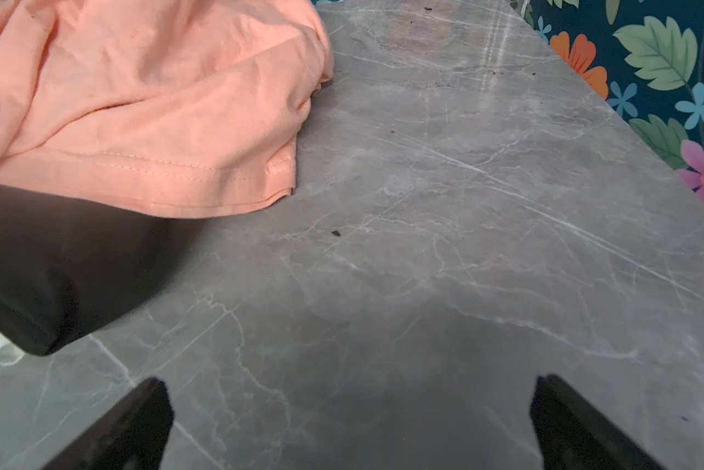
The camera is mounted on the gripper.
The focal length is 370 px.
### How far should I advance the hand so its fingertips are level with the cloth at pixel x=114, y=73, in cm?
around 13.1 centimetres

### Gripper needs to face the cloth at pixel x=114, y=73. What's the shift across and up/down, in cm?
11.7 centimetres to the left, 4.9 centimetres up

